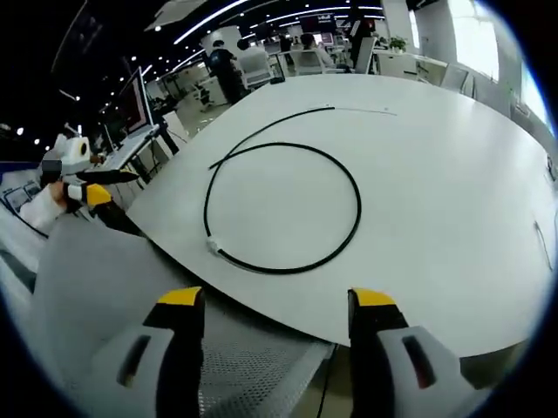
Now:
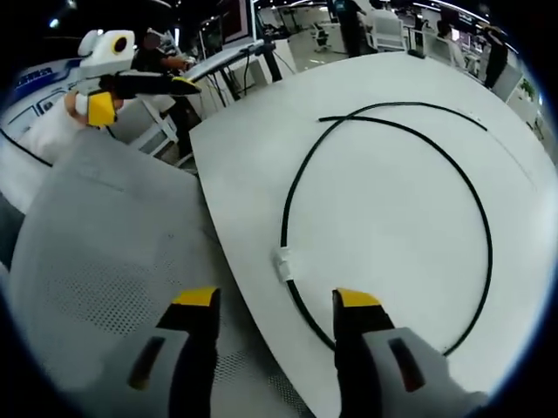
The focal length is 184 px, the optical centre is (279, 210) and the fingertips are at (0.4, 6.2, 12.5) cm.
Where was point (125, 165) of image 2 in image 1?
[98, 235]
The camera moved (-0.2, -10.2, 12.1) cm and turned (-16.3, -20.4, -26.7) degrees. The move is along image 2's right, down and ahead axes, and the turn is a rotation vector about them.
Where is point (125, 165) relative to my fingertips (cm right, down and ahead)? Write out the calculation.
In image 1: (98, 235)
Lens distortion: too large to triangulate
Estimated depth ≈ 18.6 cm
Right of the camera ≈ -21.9 cm
Down from the camera ≈ -6.3 cm
From the fingertips = (right, down, depth) - fingertips = (-21.9, -6.3, 18.6) - (0.4, 6.2, 12.5) = (-22.3, -12.5, 6.1) cm
Between the fingers? no
